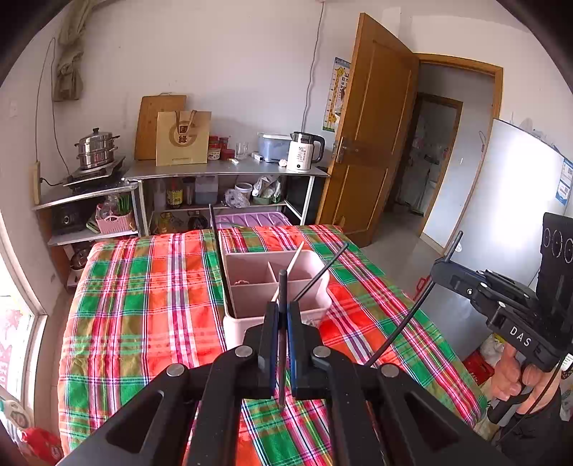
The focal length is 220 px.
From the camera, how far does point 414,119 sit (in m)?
2.437

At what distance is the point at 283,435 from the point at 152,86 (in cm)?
172.9

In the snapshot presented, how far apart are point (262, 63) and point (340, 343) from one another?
168.7 centimetres

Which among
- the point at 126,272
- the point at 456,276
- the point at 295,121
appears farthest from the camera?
the point at 295,121

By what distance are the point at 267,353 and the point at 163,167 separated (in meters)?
1.270

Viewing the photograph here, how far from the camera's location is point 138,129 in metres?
1.030

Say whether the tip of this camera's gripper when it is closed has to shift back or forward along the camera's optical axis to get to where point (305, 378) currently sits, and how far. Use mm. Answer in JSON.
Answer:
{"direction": "back", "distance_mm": 61}

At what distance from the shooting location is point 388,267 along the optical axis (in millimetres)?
1944

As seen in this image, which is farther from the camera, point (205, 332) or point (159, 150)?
point (159, 150)

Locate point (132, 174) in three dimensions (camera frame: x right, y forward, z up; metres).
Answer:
(-0.791, 0.899, 0.399)

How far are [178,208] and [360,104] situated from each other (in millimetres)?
1409

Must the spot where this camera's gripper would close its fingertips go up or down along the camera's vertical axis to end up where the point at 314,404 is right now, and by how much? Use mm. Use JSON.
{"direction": "down", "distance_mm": 196}

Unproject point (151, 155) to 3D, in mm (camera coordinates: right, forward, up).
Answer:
(-873, 1159, 626)

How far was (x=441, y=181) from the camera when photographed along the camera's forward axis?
7.325 feet

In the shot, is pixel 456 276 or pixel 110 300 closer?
pixel 456 276

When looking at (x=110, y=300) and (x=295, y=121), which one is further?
(x=295, y=121)

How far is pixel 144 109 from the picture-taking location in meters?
0.984

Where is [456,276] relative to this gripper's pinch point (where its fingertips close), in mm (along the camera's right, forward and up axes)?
(138, 5, 14)

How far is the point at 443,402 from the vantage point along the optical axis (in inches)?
10.18

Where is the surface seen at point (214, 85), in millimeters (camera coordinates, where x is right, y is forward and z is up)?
(-464, 1114, 1111)

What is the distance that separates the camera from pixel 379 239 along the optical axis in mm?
2363

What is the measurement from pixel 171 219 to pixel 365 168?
1.475 metres

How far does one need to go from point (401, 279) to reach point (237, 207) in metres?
1.565

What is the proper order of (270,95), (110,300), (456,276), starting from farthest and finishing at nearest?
(270,95) → (110,300) → (456,276)

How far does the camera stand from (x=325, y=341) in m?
0.371

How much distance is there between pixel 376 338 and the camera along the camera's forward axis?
1.263ft

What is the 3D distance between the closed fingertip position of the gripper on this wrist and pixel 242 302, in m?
0.184
